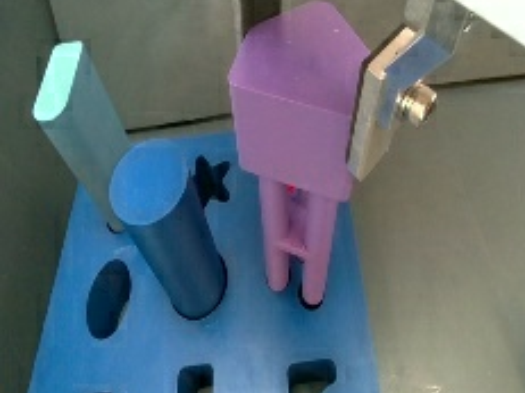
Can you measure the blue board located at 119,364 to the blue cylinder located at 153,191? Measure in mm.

119

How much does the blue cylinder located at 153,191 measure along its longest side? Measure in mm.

106

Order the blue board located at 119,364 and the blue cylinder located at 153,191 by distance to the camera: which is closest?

blue cylinder

